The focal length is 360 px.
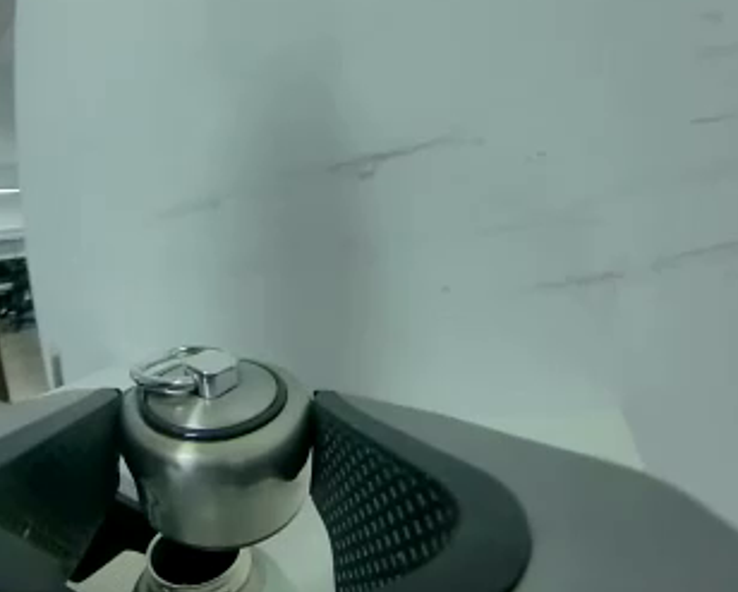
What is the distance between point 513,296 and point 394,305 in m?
0.120

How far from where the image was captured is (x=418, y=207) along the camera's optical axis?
1.238ft

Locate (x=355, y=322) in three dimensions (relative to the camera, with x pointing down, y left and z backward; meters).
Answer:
(0.030, 0.014, -0.428)

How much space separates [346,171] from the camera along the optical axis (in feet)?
1.275

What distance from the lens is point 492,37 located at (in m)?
0.313

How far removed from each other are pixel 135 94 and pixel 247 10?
25.7cm

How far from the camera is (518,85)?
1.051ft

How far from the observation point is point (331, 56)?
0.357 meters

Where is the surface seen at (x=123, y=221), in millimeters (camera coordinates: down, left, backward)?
(-120, 418, -519)

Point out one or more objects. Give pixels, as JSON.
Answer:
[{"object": "steel lid", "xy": [216, 451]}]

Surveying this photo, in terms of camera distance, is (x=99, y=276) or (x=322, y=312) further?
(x=99, y=276)

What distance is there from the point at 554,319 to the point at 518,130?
0.581ft

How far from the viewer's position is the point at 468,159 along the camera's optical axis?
0.352 m

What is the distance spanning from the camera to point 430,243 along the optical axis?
15.08 inches

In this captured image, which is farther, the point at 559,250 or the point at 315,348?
the point at 315,348

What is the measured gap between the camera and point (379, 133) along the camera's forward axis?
1.206ft

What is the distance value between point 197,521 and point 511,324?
34.5cm

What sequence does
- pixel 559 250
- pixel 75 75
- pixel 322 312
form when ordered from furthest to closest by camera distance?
pixel 75 75
pixel 322 312
pixel 559 250
